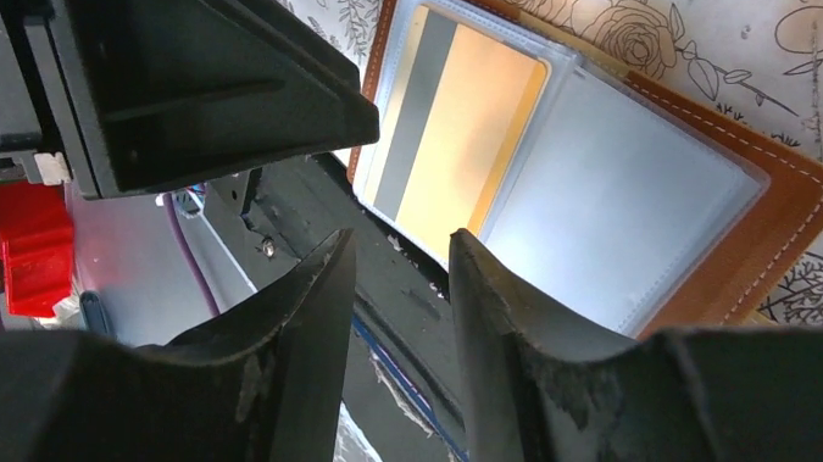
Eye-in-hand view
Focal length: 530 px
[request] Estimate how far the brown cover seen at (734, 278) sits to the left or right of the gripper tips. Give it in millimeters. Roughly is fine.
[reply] 81 millimeters to the right
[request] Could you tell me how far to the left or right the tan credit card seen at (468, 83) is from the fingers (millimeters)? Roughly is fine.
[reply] 23 millimeters to the right
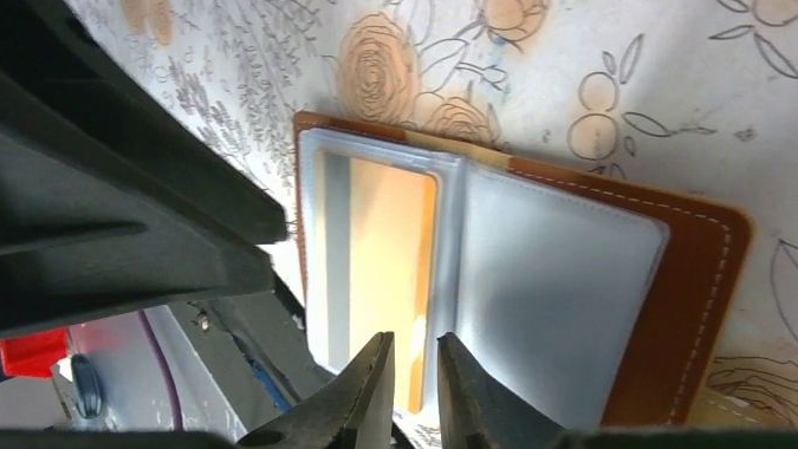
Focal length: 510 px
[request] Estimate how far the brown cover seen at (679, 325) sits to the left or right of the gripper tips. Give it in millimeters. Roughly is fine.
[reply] 57 millimeters to the right
